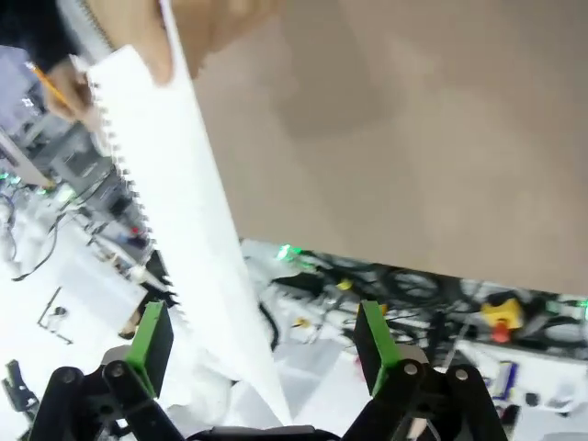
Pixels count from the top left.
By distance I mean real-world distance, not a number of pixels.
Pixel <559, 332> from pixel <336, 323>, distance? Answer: 71.2 centimetres.
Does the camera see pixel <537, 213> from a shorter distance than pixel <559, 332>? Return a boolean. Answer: True
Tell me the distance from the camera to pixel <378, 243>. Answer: 44.8 centimetres.
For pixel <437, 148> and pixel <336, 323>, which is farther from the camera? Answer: Pixel <336, 323>.
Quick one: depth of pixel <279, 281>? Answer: 106.1 centimetres.
